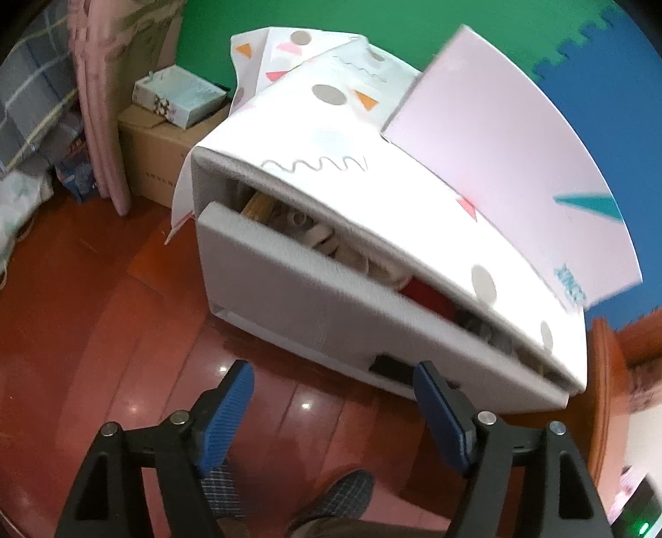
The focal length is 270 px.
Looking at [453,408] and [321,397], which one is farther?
[321,397]

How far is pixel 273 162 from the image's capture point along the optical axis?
14.3cm

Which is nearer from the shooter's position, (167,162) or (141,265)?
(167,162)

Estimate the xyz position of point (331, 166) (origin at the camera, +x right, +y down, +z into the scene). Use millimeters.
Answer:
(0, -64, 158)

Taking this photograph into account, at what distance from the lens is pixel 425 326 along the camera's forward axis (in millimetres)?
167

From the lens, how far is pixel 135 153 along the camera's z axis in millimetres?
408

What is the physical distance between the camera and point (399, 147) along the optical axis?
0.637 feet

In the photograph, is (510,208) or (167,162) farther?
(167,162)

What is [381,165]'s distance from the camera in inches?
7.02

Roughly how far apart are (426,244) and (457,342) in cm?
7.7

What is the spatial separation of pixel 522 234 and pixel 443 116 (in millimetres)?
131

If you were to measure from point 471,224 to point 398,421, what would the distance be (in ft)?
1.835

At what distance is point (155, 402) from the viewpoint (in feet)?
1.306

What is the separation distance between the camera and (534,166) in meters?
0.148

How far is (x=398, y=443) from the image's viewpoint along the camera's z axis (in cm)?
54.4

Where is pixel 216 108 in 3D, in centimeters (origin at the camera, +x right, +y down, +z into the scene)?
(-24.3, -34.8, 45.9)

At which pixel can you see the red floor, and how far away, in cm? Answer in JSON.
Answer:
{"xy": [118, 337], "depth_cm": 41.2}

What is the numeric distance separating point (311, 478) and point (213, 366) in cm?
32.2
